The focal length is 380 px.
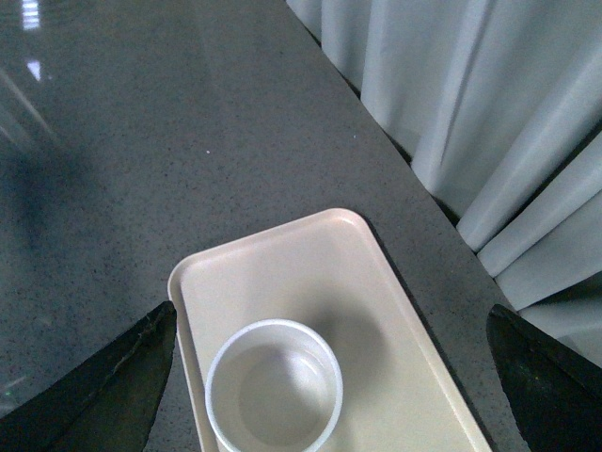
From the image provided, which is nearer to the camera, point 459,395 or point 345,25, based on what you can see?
point 459,395

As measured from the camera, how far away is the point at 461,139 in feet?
1.26

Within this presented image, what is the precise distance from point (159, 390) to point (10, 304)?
1.231 feet

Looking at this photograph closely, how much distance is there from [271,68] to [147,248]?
0.33m

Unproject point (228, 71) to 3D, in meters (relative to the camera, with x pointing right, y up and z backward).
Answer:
(-0.109, 0.238, -0.556)

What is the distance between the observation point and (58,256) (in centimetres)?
39.3

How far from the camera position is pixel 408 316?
0.36 m

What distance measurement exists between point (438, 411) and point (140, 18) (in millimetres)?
719

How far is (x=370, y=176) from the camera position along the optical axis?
1.474ft

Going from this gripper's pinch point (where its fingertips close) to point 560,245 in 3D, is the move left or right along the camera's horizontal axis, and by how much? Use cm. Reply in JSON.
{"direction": "right", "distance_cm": 19.7}

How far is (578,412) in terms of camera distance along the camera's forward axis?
71mm

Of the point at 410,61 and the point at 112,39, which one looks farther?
the point at 112,39

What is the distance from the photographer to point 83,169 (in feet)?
1.50

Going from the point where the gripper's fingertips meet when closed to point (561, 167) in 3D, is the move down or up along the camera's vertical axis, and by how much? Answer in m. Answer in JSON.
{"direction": "up", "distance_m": 0.069}

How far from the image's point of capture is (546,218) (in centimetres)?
29.0

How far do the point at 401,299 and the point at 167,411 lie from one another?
23.4 cm

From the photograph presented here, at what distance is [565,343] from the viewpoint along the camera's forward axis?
0.34 metres

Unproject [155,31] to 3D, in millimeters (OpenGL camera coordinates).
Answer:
(-239, 327, -610)

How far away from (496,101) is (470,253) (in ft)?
0.50

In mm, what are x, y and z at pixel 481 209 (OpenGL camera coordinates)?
(179, 21, -371)

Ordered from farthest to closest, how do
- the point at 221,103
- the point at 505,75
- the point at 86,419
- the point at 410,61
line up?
the point at 221,103, the point at 410,61, the point at 505,75, the point at 86,419

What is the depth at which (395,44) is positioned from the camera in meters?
0.42

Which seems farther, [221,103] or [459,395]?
[221,103]

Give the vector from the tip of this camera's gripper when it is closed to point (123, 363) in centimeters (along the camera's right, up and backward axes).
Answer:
(-4.4, -0.4, 2.6)

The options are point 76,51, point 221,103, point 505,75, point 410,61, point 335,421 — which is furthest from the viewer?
point 76,51

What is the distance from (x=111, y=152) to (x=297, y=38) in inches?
13.48

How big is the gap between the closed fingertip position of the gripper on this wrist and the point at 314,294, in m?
0.27
